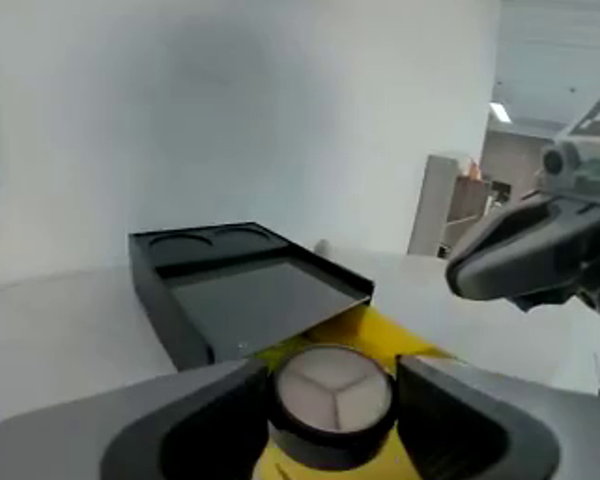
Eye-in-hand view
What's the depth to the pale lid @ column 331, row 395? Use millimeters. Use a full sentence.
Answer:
The pale lid @ column 331, row 395 sits 109 millimeters from the camera.
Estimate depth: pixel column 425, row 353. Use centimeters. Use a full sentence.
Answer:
Pixel column 425, row 353 has a depth from the camera of 27.0 centimeters.
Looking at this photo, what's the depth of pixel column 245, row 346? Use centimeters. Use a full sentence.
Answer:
Pixel column 245, row 346 has a depth from the camera of 22.0 centimeters.
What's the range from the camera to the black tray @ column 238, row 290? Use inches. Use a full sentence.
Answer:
The estimated depth of the black tray @ column 238, row 290 from the camera is 12.0 inches.
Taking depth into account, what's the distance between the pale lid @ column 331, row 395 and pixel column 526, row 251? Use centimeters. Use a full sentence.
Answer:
The Euclidean distance from the pale lid @ column 331, row 395 to pixel column 526, row 251 measures 12.8 centimeters.
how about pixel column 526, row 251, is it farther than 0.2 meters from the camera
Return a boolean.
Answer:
false
